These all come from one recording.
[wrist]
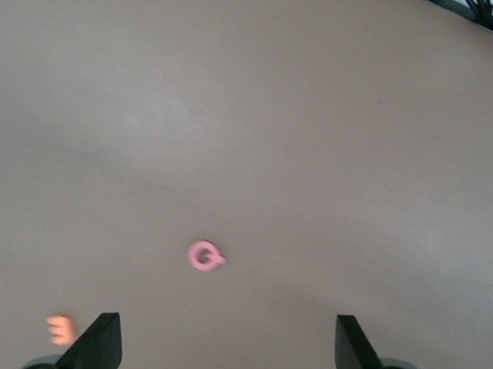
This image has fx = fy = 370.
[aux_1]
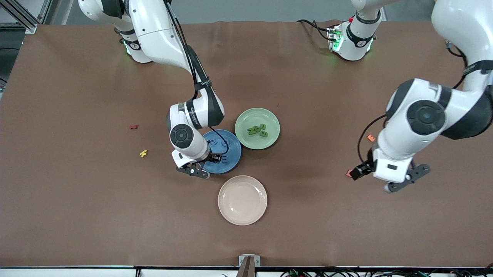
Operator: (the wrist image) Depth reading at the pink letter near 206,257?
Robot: 0.412 meters.
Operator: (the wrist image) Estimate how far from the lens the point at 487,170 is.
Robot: 0.388 meters.
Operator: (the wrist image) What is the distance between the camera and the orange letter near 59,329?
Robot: 0.422 meters.
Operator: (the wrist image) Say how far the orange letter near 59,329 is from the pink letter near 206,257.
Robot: 0.194 meters.
